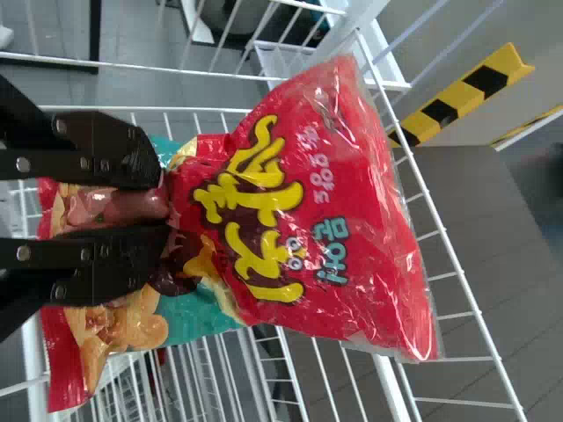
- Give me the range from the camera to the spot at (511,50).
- Roughly 1052 mm from the viewpoint.
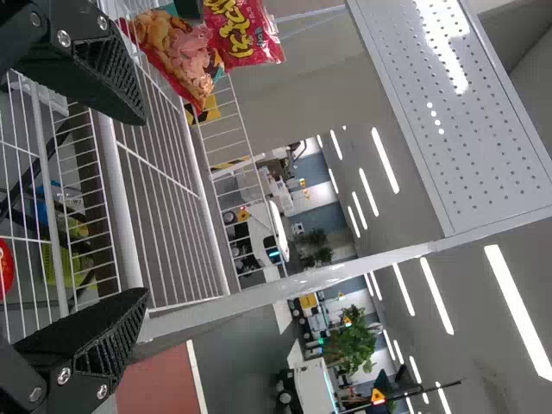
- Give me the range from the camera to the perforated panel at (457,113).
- Roughly 539 mm from the viewpoint.
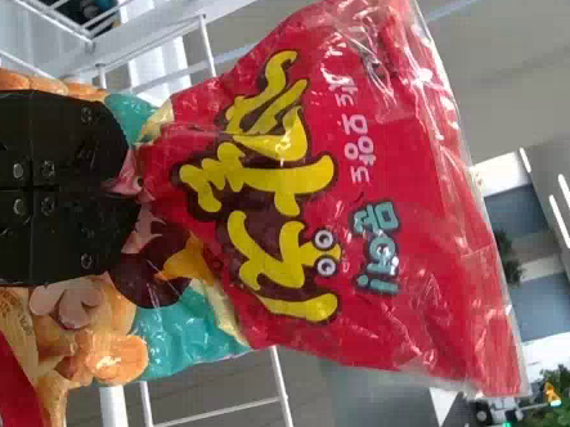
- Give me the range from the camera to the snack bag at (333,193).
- Roughly 164 mm from the viewpoint.
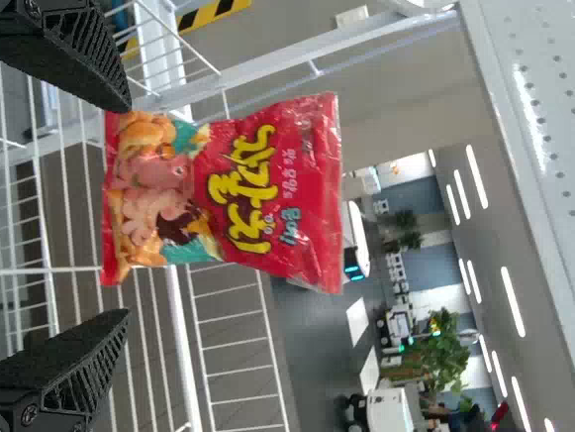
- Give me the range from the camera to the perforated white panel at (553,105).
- Roughly 321 mm from the viewpoint.
